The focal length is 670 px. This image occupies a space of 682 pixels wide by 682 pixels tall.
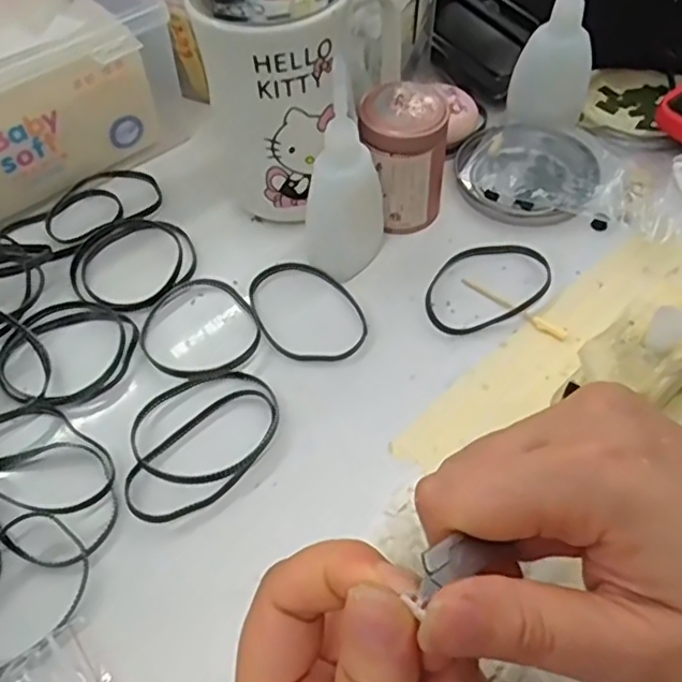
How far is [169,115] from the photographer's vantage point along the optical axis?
41.0cm

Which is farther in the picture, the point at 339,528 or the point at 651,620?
the point at 339,528

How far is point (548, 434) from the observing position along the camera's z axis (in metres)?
0.183

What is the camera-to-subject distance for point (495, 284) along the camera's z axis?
0.344 meters

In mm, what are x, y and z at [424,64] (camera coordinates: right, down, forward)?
(55, -181, 442)

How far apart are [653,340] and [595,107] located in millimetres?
219

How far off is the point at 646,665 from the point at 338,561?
0.076 metres

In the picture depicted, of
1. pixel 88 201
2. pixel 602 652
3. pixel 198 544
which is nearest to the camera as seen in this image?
pixel 602 652

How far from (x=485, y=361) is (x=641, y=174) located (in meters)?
0.157

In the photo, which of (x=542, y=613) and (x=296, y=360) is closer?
(x=542, y=613)

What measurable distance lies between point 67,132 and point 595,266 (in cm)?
29.3

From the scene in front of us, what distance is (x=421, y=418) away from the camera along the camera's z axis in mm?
299

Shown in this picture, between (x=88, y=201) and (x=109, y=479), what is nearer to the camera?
(x=109, y=479)

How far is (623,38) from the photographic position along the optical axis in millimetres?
431

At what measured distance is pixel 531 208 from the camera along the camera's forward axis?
1.206 ft

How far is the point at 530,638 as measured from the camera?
156mm

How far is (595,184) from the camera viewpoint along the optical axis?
0.371 m

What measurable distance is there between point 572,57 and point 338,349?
22.3 cm

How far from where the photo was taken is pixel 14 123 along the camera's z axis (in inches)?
13.69

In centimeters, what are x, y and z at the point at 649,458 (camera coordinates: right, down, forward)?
(7.8, 3.0, 17.1)

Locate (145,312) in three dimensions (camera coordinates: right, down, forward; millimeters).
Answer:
(-98, -14, 338)

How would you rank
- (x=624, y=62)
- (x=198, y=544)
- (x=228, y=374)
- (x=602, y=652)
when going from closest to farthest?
(x=602, y=652), (x=198, y=544), (x=228, y=374), (x=624, y=62)
